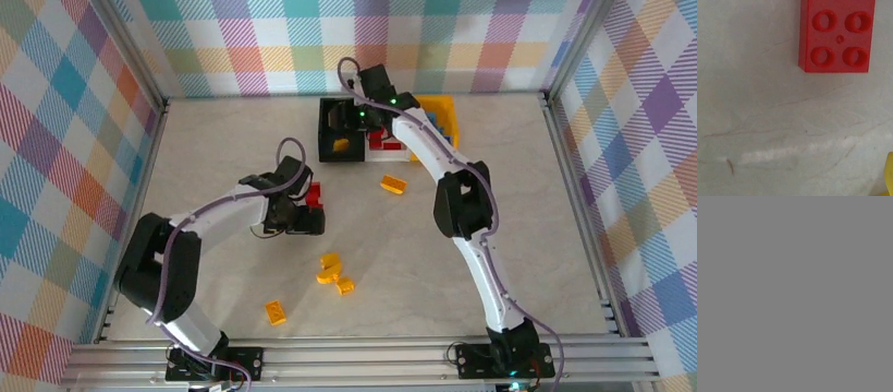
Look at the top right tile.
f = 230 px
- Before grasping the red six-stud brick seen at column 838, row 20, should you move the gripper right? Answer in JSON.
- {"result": true}
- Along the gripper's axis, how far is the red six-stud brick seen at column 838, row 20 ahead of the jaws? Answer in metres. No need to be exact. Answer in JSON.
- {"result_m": 0.04}
